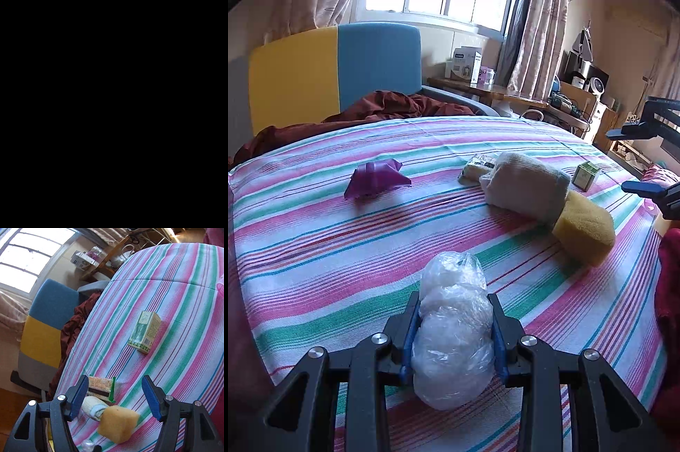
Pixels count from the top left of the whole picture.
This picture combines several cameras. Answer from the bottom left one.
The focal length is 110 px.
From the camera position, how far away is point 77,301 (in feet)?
2.765

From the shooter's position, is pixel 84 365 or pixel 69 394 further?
pixel 84 365

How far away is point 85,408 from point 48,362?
924mm

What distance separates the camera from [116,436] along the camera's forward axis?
0.118 m

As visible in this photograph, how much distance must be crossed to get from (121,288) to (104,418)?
1.185 feet

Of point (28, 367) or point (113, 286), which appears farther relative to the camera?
point (28, 367)

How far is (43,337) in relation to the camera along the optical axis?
81.3 cm

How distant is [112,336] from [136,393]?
0.504 feet

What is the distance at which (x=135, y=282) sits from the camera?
0.284 meters

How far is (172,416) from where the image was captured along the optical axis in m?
0.048

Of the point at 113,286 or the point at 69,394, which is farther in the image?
the point at 113,286

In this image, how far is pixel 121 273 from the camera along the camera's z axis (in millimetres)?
366

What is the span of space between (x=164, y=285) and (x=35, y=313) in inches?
38.08

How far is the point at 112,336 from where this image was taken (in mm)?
271

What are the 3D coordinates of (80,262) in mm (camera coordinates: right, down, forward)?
(-315, -794, 826)

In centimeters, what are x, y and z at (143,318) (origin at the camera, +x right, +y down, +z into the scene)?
(5.6, -3.9, 17.9)

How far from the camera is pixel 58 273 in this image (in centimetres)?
91.7
